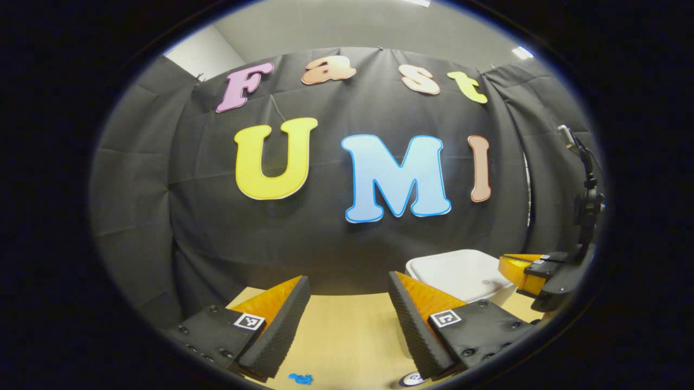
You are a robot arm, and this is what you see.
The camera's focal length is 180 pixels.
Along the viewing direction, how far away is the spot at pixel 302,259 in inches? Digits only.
23.2

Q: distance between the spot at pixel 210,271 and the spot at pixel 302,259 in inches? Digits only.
20.9

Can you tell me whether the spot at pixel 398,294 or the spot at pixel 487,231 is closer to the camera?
spot at pixel 398,294

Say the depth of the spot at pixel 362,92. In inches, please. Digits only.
27.9

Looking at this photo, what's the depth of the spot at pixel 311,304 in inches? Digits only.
19.9

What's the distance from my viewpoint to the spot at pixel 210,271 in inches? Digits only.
22.5

